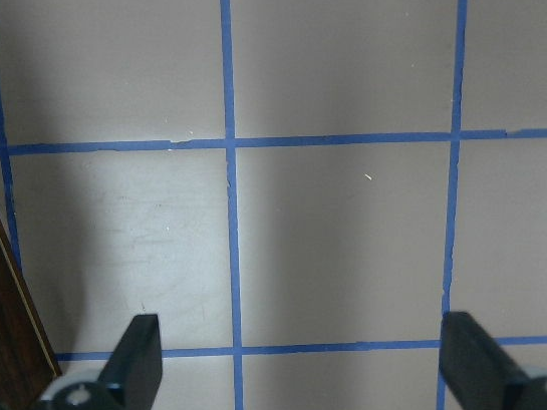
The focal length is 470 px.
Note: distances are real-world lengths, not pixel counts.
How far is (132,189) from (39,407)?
0.406m

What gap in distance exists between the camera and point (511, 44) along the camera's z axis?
1.558 feet

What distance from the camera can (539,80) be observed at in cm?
48.3

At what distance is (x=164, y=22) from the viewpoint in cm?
45.7

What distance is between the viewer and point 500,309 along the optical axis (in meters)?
0.533

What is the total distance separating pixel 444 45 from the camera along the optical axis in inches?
18.56

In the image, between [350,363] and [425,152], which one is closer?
[425,152]

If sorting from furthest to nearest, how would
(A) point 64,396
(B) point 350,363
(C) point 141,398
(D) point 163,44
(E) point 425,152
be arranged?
(B) point 350,363
(E) point 425,152
(D) point 163,44
(C) point 141,398
(A) point 64,396

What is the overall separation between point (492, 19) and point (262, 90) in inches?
9.36

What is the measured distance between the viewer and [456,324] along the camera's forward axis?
0.136 meters

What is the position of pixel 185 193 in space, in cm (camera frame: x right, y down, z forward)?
(-9.3, -1.2, 49.1)

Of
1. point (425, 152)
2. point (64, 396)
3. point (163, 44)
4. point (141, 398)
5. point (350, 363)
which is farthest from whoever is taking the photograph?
point (350, 363)

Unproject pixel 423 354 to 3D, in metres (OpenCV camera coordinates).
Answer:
(0.171, 0.172, 0.540)

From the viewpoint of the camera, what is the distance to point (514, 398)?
0.107m

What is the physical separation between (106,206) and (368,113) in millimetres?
288

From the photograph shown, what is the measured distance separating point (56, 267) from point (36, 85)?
189mm

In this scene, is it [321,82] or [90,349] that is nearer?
[321,82]

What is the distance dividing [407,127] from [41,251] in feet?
1.332

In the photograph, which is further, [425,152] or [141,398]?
[425,152]

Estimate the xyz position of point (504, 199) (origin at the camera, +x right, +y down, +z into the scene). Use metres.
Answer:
(0.247, -0.005, 0.507)

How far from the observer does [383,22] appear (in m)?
0.465

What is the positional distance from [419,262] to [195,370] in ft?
0.914

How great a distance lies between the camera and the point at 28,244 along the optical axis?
1.618ft
